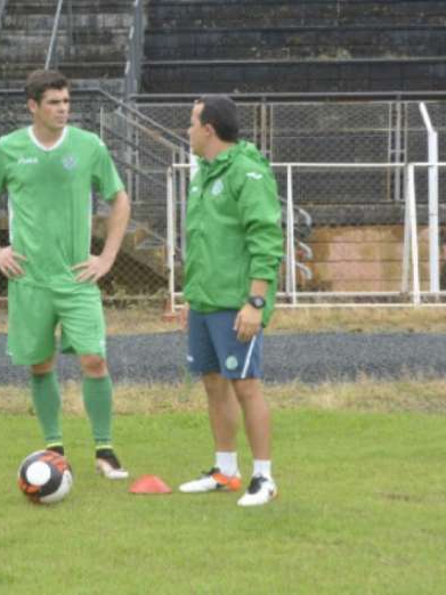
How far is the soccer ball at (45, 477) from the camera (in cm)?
839.1
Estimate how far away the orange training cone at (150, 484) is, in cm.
877.0
